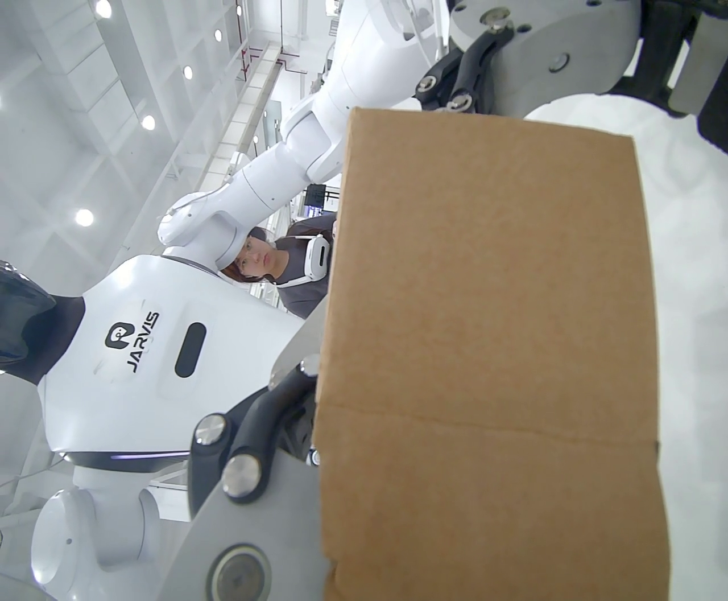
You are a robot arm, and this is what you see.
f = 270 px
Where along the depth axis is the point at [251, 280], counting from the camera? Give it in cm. 98.6
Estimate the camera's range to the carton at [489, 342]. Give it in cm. 5.5
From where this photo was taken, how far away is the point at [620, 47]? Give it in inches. 3.5
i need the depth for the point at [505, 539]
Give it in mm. 43
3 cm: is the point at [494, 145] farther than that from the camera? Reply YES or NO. YES.
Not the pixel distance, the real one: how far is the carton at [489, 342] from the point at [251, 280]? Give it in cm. 101.5
